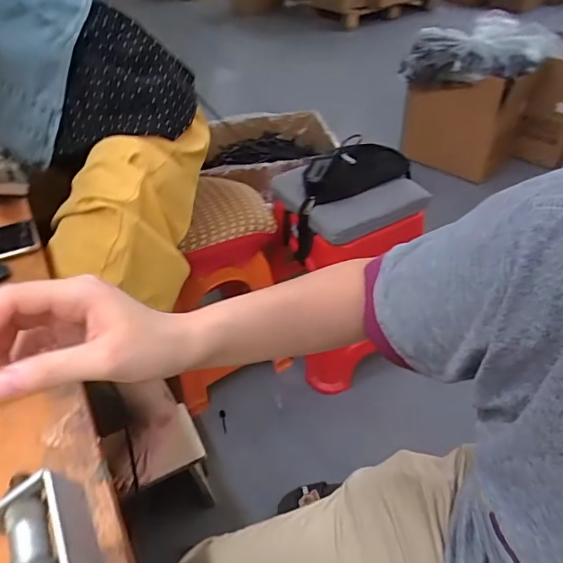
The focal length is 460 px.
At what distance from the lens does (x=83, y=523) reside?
294 mm

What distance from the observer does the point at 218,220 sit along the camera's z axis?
104.3 centimetres

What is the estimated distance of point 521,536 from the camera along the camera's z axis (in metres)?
0.270

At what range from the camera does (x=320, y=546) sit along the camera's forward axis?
491 millimetres

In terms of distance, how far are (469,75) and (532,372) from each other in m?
1.886

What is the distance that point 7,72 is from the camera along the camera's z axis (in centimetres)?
68.5

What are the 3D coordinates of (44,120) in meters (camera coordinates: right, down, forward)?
(-0.376, -0.256, 0.735)

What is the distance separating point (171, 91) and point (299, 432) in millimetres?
828

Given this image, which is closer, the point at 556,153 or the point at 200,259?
the point at 200,259

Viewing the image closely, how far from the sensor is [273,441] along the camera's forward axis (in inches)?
44.88

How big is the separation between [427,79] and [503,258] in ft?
6.004

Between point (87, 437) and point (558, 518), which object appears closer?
point (558, 518)

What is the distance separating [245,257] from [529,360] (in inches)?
33.49

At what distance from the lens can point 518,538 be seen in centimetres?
27.1

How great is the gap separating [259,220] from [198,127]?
11.51 inches

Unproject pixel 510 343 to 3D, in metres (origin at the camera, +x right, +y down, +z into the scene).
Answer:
(0.124, 0.034, 0.251)

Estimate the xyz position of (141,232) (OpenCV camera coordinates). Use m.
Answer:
(-0.215, -0.075, 0.712)

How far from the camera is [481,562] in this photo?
0.362m

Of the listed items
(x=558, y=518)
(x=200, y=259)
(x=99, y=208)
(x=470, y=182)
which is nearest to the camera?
(x=558, y=518)

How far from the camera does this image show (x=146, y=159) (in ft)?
2.395

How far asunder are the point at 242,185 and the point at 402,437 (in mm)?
779

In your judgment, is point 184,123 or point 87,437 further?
point 184,123

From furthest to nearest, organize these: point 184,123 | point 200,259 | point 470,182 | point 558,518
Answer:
point 470,182 → point 200,259 → point 184,123 → point 558,518
